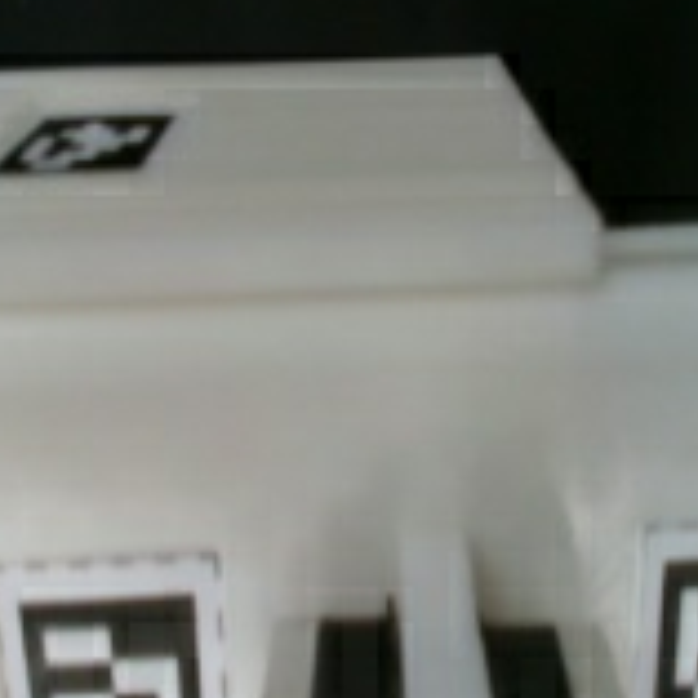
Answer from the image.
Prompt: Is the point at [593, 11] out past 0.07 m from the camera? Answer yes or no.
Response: Yes.

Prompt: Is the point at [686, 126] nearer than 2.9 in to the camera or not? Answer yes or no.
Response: No.

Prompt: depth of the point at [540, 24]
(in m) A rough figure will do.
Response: Approx. 0.12 m.

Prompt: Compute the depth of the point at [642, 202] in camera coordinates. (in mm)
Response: Approx. 128 mm.

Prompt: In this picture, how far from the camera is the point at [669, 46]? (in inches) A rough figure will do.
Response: Approx. 5 in.

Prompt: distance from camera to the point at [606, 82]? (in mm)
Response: Approx. 124 mm.

